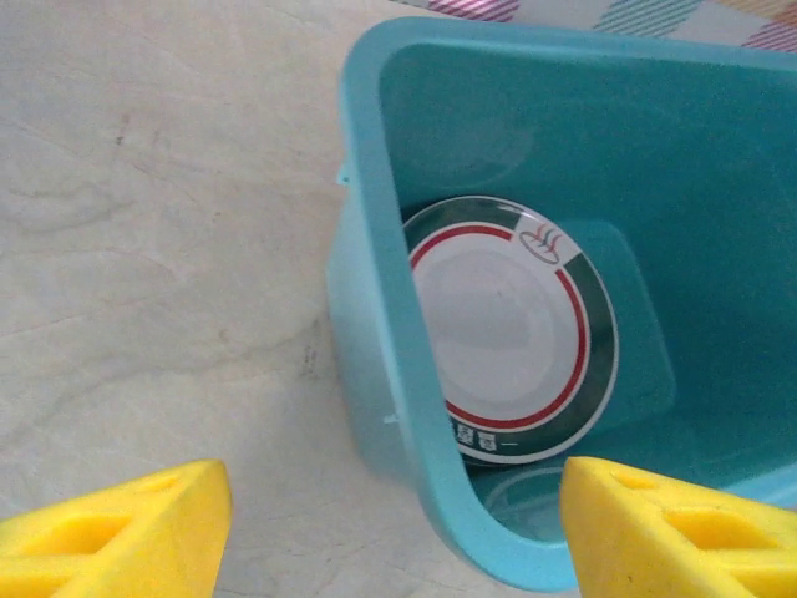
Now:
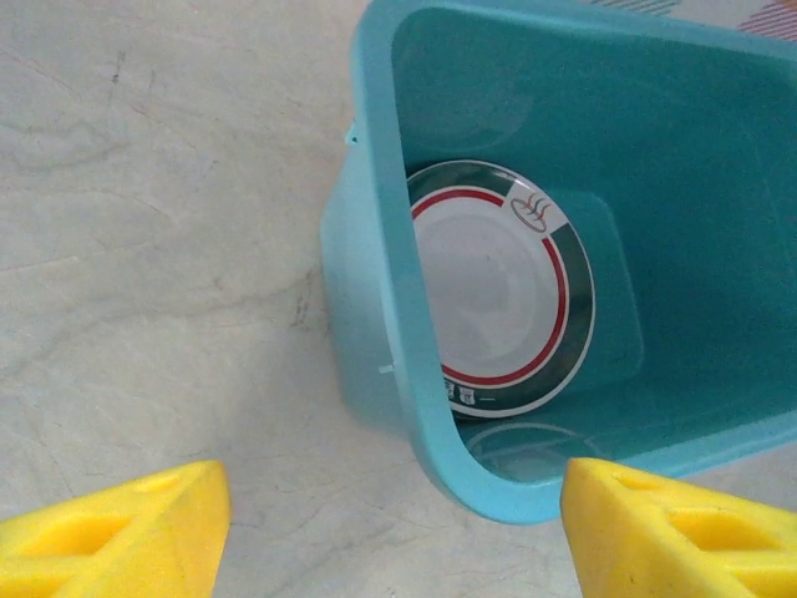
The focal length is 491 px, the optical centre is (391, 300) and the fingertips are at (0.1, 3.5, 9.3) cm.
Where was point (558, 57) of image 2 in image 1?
[557, 86]
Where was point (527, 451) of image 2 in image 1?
[553, 502]
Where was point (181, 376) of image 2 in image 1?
[186, 435]
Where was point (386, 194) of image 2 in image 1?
[379, 231]
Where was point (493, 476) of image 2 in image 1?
[511, 533]
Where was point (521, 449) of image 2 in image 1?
[546, 499]
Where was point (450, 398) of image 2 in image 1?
[464, 443]
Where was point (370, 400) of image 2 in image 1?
[384, 451]
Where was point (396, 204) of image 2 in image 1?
[390, 241]
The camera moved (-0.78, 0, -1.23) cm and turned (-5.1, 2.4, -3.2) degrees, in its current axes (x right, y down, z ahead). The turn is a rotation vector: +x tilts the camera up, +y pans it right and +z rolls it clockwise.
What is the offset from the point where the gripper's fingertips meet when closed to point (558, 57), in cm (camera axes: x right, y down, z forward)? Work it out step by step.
Same point in image 1: (557, 86)
Lens distortion: small
Without the rotation = (557, 86) rotated by (5.1, -2.4, 3.2) degrees = (554, 45)
Disparity in y = 45 - 57 = -12 px
Pixels from centre = 45 - 300 = -255 px
Depth = (focal length × move down - pixels from centre × move ahead) / disparity = (491 × 0 - (-255) × (-1.23)) / (-12) = (0 - 313.65) / (-12) = -313.65 / (-12) = 26.1 cm
Right of the camera ≈ 9.0 cm
Down from the camera ≈ -13.1 cm
From the fingertips = (right, down, depth) - fingertips = (9.0, -13.1, 26.1) - (0.1, 3.5, 9.3) = (8.9, -16.6, 16.8) cm
Between the fingers? no
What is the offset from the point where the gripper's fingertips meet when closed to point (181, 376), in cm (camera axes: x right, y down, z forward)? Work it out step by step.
Same point in image 1: (186, 435)
Lens distortion: small
Without the rotation = (186, 435) rotated by (5.1, -2.4, 3.2) degrees = (160, 379)
Disparity in x = 160 - 181 = -21 px
Pixels from centre = 160 - 391 = -231 px
Depth = (focal length × move right - pixels from centre × move ahead) / disparity = (491 × (-0.78) - (-231) × (-1.23)) / (-21) = (-382.98 - 284.13) / (-21) = -667.11 / (-21) = 31.8 cm
Right of the camera = (x - centre x) × depth / focal length = (181 - 391) × 31.8 / 491 = -13.6 cm
Down from the camera = (y - centre y) × depth / focal length = (376 - 300) × 31.8 / 491 = 4.9 cm
From the fingertips = (right, down, depth) - fingertips = (-13.6, 4.9, 31.8) - (0.1, 3.5, 9.3) = (-13.7, 1.4, 22.5) cm
Between the fingers? no
